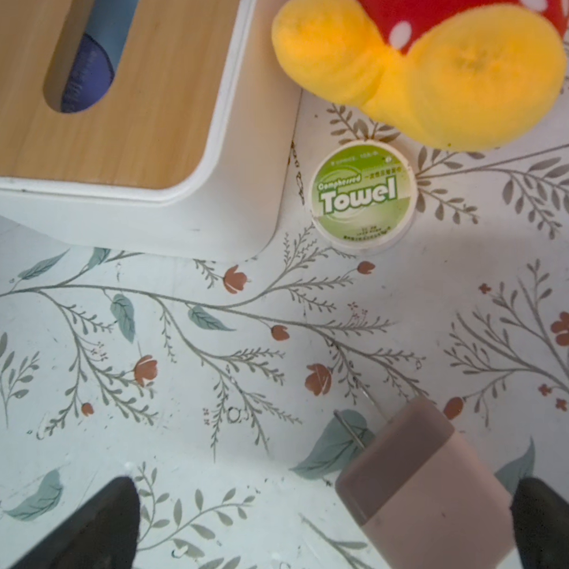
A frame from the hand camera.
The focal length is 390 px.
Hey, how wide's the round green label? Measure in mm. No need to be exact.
41 mm

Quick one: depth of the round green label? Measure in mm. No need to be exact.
161 mm

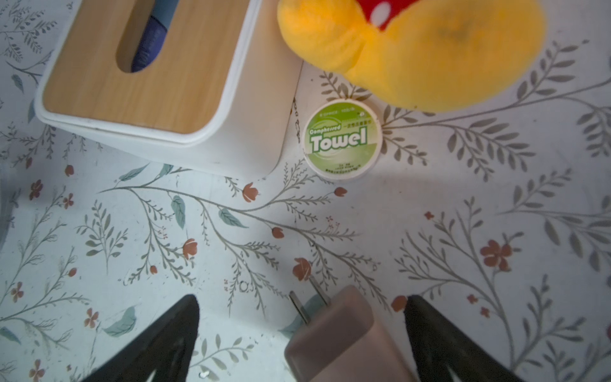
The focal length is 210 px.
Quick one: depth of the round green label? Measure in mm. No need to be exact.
122 mm

